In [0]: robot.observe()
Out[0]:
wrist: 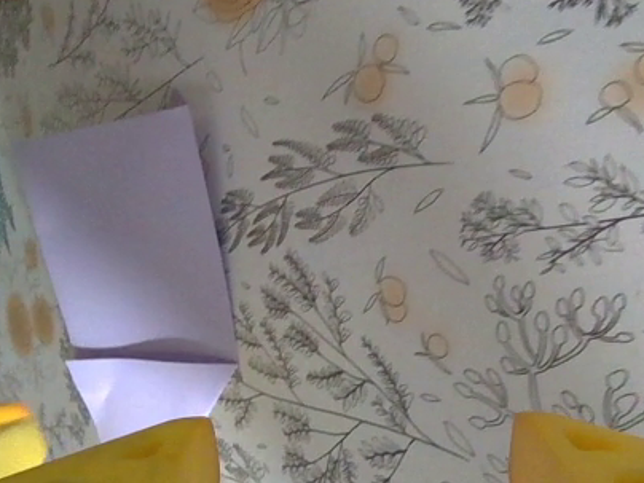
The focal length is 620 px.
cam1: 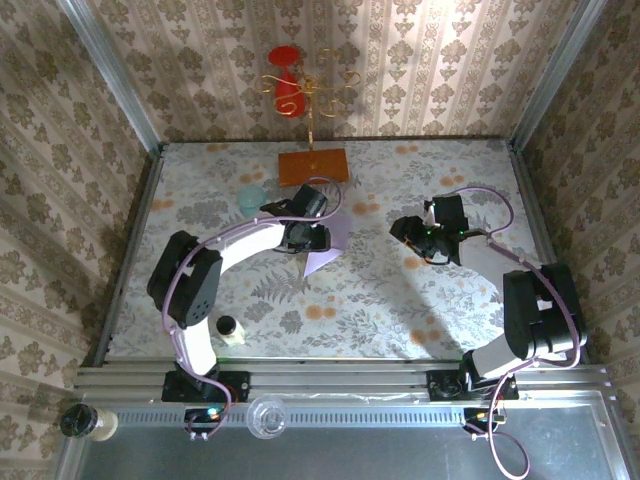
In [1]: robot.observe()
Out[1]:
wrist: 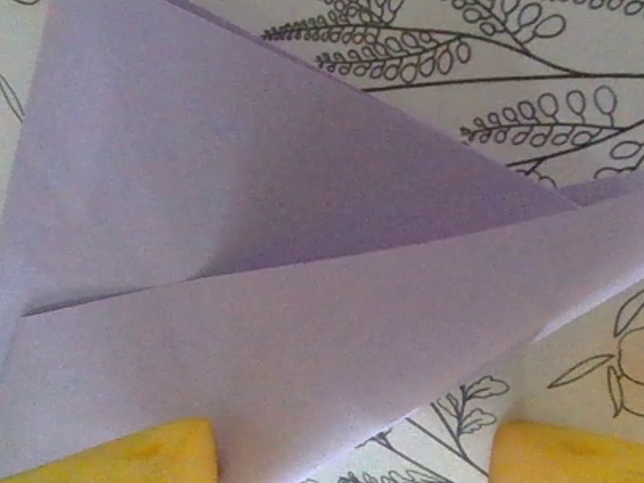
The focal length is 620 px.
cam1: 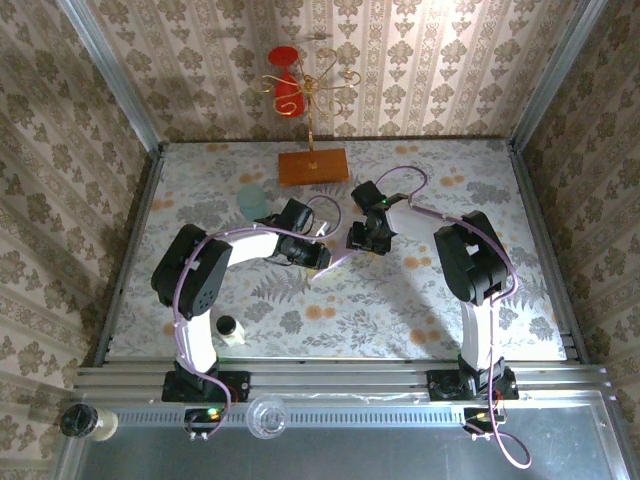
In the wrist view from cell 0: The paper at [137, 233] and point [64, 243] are 4.4 cm apart.
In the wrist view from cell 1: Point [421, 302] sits 7.9 cm from the camera.
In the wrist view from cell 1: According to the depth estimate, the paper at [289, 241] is 8.3 cm from the camera.
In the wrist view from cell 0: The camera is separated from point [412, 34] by 16.4 cm.
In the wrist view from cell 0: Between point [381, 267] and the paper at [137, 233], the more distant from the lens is the paper at [137, 233].
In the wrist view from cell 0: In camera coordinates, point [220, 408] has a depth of 25.4 cm.
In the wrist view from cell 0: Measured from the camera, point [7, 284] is 41.0 cm away.
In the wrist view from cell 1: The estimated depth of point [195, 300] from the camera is 9.1 cm.
